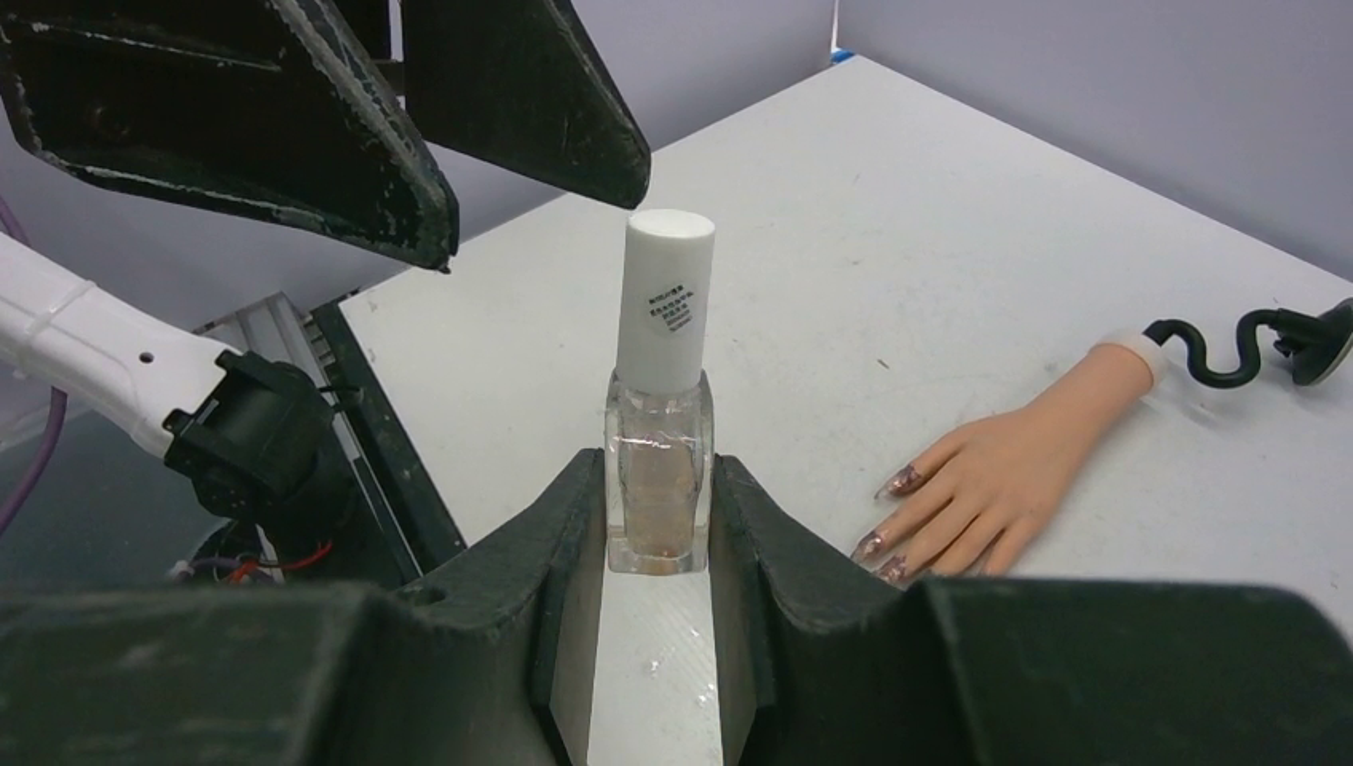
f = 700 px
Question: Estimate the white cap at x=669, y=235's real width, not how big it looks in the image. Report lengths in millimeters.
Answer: Somewhere near 14 millimeters.

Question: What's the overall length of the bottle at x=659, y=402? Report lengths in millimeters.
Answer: Looks like 68 millimeters.

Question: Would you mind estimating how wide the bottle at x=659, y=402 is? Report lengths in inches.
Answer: My estimate is 0.7 inches.

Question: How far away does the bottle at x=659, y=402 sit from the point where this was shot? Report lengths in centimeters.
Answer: 12.2 centimeters from the camera.

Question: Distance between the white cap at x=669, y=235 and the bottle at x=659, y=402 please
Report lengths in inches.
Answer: About 1.2 inches apart.

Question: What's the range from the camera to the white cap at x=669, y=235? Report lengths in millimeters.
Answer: I'd estimate 109 millimeters.

